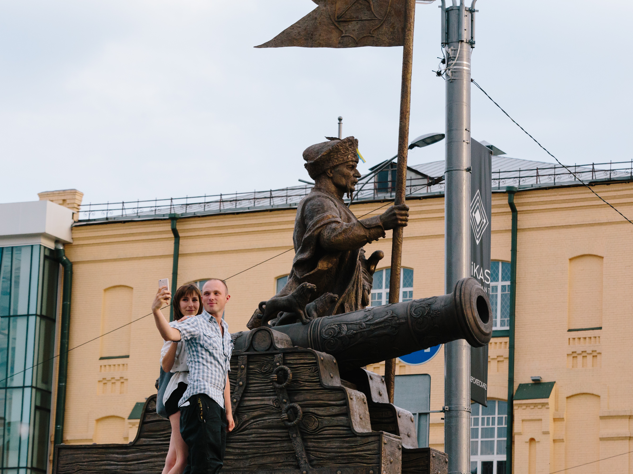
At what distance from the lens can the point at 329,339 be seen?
7.40 m

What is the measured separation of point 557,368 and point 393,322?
20659 mm

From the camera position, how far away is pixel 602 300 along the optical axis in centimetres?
2696

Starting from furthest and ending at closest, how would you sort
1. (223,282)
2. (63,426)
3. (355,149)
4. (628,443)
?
(63,426), (628,443), (355,149), (223,282)

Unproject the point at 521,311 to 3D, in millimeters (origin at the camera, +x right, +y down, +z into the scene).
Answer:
(4647, 1686, 27547)

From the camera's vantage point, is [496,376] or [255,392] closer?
[255,392]

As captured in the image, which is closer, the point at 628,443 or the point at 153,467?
the point at 153,467

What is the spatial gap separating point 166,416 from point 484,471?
21.3 m

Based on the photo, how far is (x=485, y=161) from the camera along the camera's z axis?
13.1m

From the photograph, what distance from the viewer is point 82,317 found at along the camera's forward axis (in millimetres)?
31449

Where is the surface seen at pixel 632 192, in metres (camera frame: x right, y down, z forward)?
(7.08, -1.01, 27.22)

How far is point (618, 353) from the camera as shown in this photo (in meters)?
26.5

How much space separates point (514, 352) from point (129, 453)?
20708 mm

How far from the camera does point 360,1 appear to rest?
30.1 feet

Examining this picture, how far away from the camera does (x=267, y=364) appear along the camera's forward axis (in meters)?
7.26

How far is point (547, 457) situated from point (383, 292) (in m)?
5.47

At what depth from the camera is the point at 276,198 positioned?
31.5 metres

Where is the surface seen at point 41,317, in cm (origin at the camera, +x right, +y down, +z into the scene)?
(-695, 204, 3083)

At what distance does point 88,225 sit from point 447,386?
72.5 feet

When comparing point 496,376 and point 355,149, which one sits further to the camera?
point 496,376

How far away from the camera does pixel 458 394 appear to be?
1101 centimetres

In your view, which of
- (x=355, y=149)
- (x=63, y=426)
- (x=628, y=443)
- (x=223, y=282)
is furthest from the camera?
(x=63, y=426)

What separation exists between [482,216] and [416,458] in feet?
17.7
